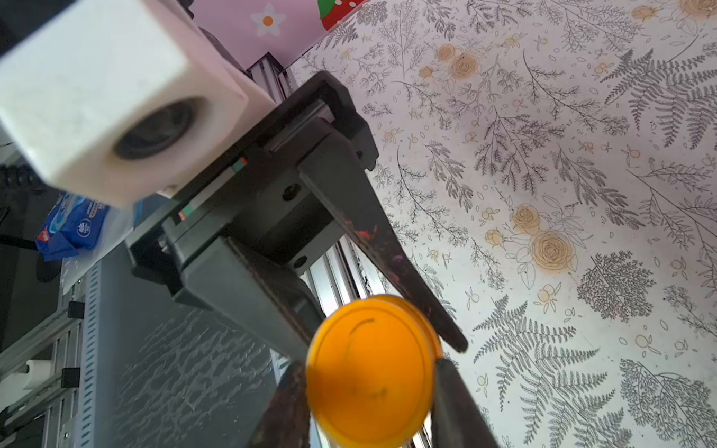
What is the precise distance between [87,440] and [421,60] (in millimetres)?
743

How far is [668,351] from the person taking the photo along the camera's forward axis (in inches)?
12.09

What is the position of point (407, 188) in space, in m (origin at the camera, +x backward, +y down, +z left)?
(-0.466, -0.046, -0.064)

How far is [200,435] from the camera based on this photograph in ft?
1.63

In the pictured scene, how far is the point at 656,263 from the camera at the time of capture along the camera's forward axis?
0.32m

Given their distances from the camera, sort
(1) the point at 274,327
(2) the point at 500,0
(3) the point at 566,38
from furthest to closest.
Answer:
1. (2) the point at 500,0
2. (3) the point at 566,38
3. (1) the point at 274,327

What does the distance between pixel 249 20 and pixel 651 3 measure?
609 millimetres

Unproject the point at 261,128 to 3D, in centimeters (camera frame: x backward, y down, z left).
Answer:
(-12.6, -3.2, 3.5)

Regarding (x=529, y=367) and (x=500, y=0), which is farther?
(x=500, y=0)

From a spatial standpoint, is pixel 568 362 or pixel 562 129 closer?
pixel 568 362

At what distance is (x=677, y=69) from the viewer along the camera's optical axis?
0.35 meters

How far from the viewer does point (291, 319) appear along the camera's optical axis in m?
0.12

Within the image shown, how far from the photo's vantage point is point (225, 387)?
1.645 ft

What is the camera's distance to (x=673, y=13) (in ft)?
1.22

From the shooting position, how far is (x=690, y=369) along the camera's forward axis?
298 mm

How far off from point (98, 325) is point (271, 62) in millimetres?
547

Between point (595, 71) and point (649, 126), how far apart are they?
0.282ft

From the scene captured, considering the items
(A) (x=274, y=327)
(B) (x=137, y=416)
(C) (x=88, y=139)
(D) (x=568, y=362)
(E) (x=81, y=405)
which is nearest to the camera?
(C) (x=88, y=139)

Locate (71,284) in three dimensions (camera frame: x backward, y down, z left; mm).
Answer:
(-739, 107, 570)

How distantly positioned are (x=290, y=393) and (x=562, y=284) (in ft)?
1.14

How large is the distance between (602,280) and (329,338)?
34.5cm

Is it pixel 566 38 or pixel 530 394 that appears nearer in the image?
pixel 530 394

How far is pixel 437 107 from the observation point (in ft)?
1.57
